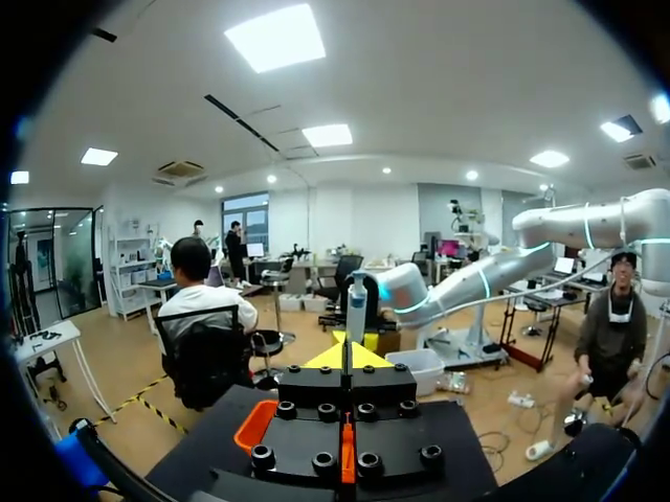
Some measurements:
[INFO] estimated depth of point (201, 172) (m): 3.26
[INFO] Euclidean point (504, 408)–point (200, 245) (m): 2.21
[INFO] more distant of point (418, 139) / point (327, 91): point (418, 139)
